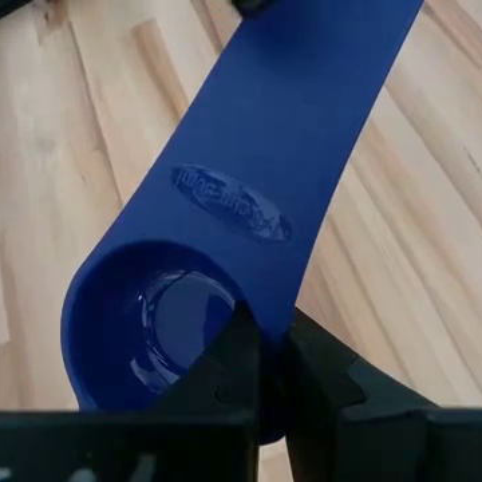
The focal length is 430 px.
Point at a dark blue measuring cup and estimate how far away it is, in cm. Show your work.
Location: (202, 248)
Edges: (166, 147), (312, 244)
Span in pixels = sqrt((312 - 166)**2 + (244 - 147)**2) = 175 px
Physical span ~ 4.2 cm
Depth = focal length * physical span / span in pixels = 430 * 4.2 / 175 = 10.3 cm
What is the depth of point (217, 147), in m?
0.103
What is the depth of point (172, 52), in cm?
44.9
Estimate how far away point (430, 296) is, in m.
0.305
